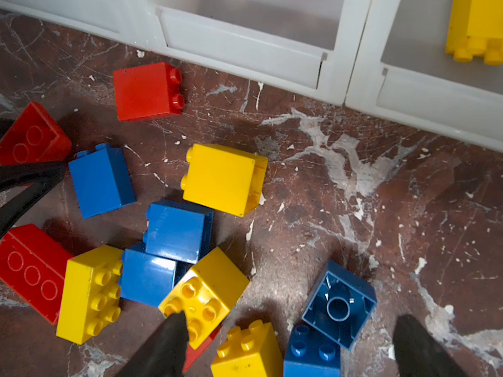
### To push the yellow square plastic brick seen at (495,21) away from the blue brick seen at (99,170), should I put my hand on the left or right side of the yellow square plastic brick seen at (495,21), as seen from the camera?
left

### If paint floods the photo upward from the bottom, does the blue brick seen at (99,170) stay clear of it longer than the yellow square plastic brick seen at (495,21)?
no

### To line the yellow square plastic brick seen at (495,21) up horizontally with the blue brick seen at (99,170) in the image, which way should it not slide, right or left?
right

